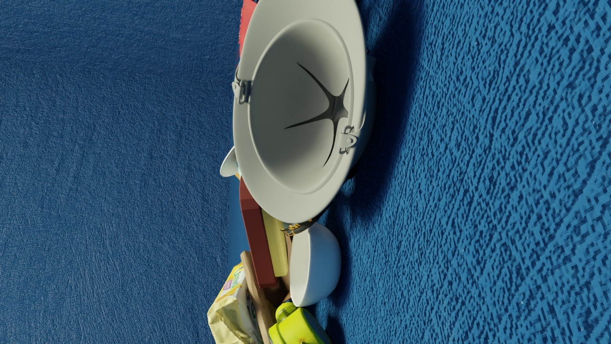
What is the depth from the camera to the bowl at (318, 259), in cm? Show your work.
Edge pixels: (315, 222), (314, 303)
True span across the view ~ 10.8 cm
Span in pixels = sqrt((315 - 314)**2 + (303 - 222)**2) = 81 px
Focal length ~ 440 px
Depth = focal length * true span / span in pixels = 440 * 10.8 / 81 = 58.7 cm
